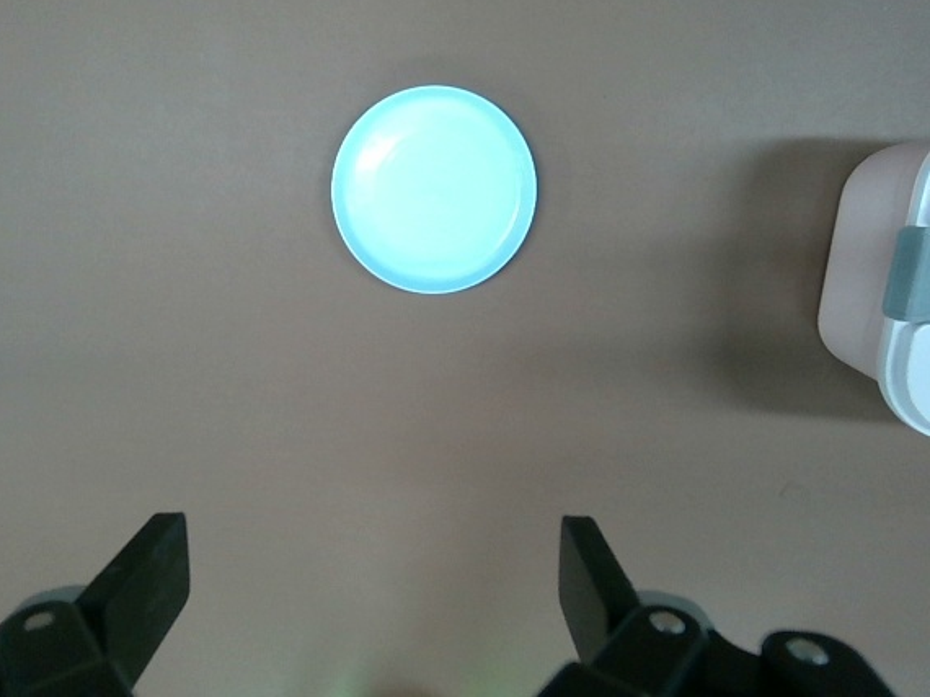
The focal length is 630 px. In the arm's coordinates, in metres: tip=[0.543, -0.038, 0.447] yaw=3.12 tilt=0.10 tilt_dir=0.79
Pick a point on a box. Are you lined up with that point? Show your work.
Box: at (883, 297)
Where the gripper would land: (434, 303)
Error right in the image ≈ 0.324 m
Error up in the image ≈ 0.022 m
Image right, in the arm's axes = (cos(yaw), sin(yaw)) = (cos(3.12), sin(3.12)) = (-1.000, 0.022)
Image up, in the arm's axes = (-sin(yaw), cos(yaw)) = (-0.022, -1.000)
Move = error right × image right + error up × image up = 0.324 × (-1.000, 0.022) + 0.022 × (-0.022, -1.000) = (-0.324, -0.015) m
Target = tip + move = (0.543, -0.038) + (-0.324, -0.015) = (0.219, -0.053) m
Distance to move = √((-0.324)² + (-0.015)²) = 0.324 m
Lined up (within 0.02 m)? 0.324 ≥ 0.02, so no
